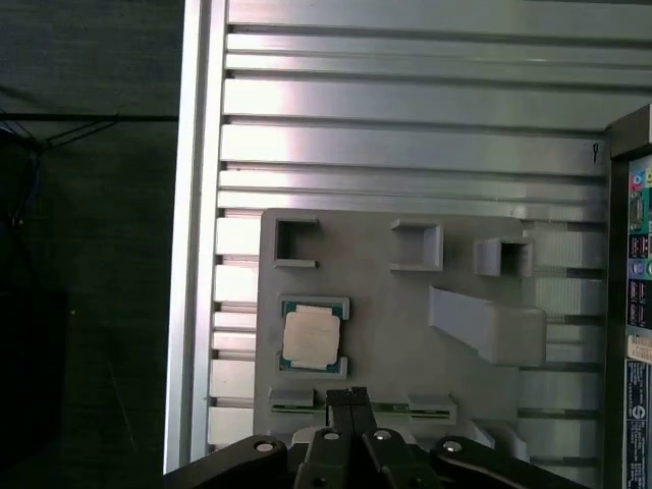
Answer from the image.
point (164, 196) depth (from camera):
119.4 cm
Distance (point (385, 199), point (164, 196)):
100.4 cm
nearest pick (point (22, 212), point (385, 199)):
point (385, 199)
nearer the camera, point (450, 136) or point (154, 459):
point (450, 136)
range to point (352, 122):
34.7 cm
